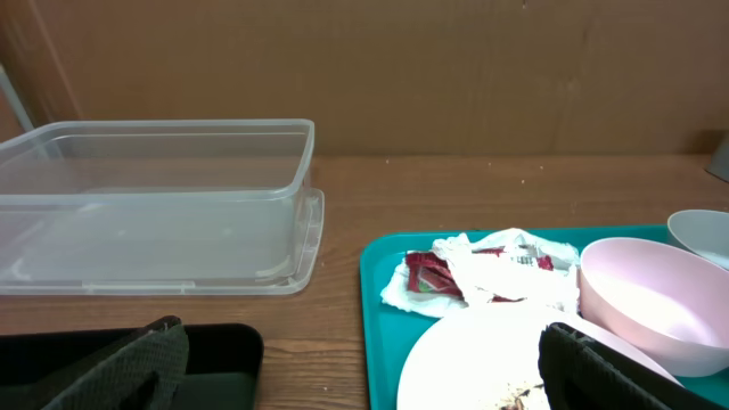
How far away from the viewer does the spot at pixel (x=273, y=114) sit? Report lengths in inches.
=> 23.0 inches.
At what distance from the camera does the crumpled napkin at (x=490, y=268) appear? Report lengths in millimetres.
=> The crumpled napkin at (x=490, y=268) sits about 320 millimetres away.
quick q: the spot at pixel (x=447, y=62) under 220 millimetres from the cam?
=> No.
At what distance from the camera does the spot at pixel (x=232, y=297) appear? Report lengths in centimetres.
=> The camera is 33.5 centimetres from the spot at pixel (x=232, y=297).
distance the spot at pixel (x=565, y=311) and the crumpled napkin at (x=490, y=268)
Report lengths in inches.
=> 2.6 inches
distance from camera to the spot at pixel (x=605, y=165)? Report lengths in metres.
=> 0.589 metres from the camera.
